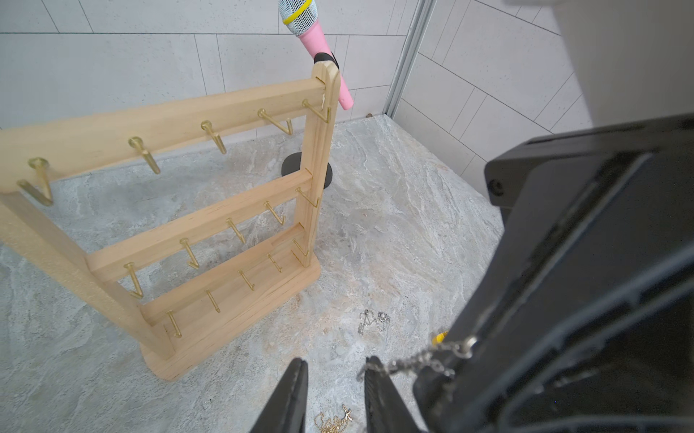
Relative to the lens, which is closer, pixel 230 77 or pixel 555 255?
pixel 555 255

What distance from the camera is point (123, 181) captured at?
43.5 cm

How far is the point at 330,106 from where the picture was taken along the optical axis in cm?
21.4

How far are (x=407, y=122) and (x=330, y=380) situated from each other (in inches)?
28.65

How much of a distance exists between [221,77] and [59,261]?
17.77 inches

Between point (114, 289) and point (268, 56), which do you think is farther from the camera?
point (268, 56)

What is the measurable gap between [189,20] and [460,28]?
0.577 m

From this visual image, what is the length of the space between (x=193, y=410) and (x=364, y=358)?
0.210 meters

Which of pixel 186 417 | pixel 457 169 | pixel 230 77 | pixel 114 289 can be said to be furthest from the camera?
pixel 457 169

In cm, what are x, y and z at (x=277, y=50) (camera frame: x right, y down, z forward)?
(-12.4, -34.2, 50.0)

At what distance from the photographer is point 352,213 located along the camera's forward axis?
1.617ft

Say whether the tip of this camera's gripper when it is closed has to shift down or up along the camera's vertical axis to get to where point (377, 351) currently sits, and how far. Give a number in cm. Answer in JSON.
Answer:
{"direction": "down", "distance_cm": 11.7}

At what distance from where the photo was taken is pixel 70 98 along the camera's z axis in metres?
0.380

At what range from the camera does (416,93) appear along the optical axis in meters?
0.722

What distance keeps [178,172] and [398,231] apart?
446 mm

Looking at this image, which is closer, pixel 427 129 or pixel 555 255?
pixel 555 255

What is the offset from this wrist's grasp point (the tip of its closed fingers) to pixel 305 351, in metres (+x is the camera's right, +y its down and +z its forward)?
(-0.043, 0.107, 0.233)

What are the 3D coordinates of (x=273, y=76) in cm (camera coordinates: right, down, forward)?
(-14.1, -30.9, 53.0)

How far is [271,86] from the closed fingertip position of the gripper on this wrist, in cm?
17.9

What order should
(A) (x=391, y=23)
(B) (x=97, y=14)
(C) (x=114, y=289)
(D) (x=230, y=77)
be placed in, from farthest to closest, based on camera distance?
(A) (x=391, y=23) > (D) (x=230, y=77) > (B) (x=97, y=14) > (C) (x=114, y=289)

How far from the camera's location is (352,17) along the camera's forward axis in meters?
0.540

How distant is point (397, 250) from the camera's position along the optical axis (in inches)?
18.10

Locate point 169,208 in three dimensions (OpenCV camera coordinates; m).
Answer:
(-0.292, -0.031, 0.421)

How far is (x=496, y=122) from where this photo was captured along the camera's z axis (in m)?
0.586

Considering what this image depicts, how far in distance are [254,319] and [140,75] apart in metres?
0.427

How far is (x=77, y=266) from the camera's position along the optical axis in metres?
0.154

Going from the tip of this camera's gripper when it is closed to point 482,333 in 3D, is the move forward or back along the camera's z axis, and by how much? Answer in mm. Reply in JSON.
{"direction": "back", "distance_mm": 37}
